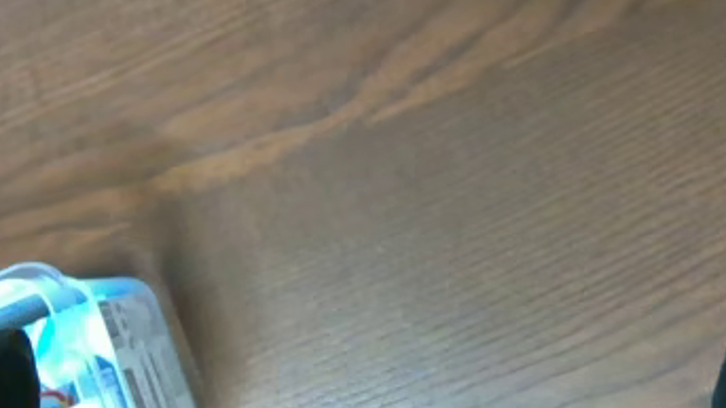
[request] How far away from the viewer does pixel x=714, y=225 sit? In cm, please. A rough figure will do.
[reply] 33 centimeters, roughly.
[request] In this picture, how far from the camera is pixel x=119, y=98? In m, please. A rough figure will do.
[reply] Looks like 0.38 meters.
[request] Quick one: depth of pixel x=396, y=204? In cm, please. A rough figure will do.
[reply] It's 35 centimeters away.
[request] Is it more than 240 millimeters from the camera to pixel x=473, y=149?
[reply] yes
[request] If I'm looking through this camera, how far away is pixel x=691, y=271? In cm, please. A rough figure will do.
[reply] I'd say 33 centimeters.
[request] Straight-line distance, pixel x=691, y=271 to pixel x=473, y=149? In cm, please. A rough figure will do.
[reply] 12 centimeters or so.
